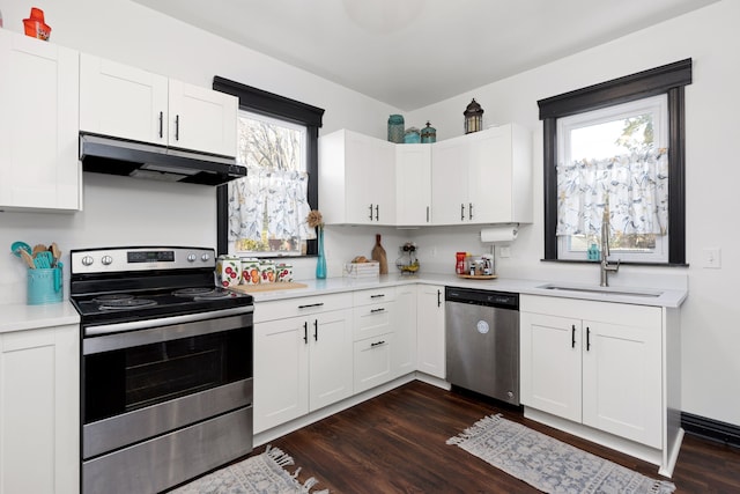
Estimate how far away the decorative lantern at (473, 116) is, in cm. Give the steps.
Endpoints: (472, 98), (473, 132)
True size ≈ 30.2 cm
Size in pixels = √((473 − 472)² + (132 − 98)²) = 34 px
Focal length ≈ 370 px
Distance = focal length × true size ÷ size in pixels = 370 × 30.2 ÷ 34 = 328.6 cm
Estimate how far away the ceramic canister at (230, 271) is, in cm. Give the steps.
Endpoints: (229, 256), (229, 287)
True size ≈ 21.6 cm
Size in pixels = 287 − 256 = 31 px
Distance = focal length × true size ÷ size in pixels = 370 × 21.6 ÷ 31 = 257.8 cm
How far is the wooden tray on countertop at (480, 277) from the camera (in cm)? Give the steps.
Endpoints: (457, 277), (497, 277)
True size ≈ 34.3 cm
Size in pixels = 497 − 457 = 40 px
Distance = focal length × true size ÷ size in pixels = 370 × 34.3 ÷ 40 = 317.3 cm
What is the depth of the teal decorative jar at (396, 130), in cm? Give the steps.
Endpoints: (396, 114), (396, 143)
True size ≈ 29.1 cm
Size in pixels = 143 − 114 = 29 px
Distance = focal length × true size ÷ size in pixels = 370 × 29.1 ÷ 29 = 371.3 cm
